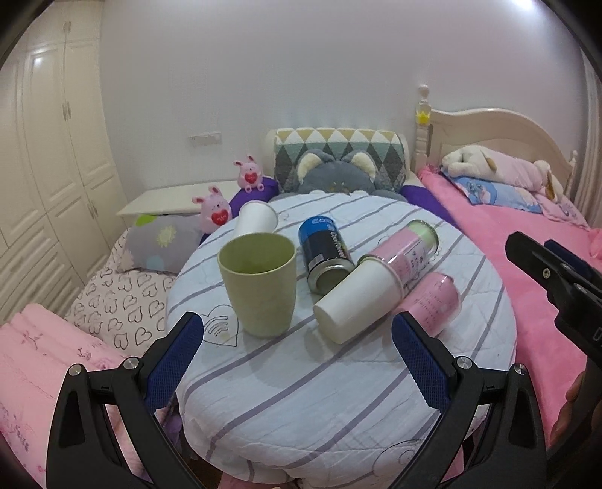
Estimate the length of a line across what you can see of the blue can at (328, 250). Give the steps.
Physical size ≈ 5.9 cm
Edge pixels: (304, 262), (344, 243)
Size in pixels = sqrt((344 - 304)^2 + (262 - 243)^2) = 44 px
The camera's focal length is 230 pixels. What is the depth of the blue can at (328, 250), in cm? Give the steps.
Distance = focal length * physical size / size in pixels = 230 * 5.9 / 44 = 30.8 cm
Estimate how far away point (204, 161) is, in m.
1.380
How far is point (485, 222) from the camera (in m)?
0.709
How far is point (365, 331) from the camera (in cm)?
25.6
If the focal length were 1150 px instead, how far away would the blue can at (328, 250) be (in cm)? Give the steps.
Distance = focal length * physical size / size in pixels = 1150 * 5.9 / 44 = 154.2 cm
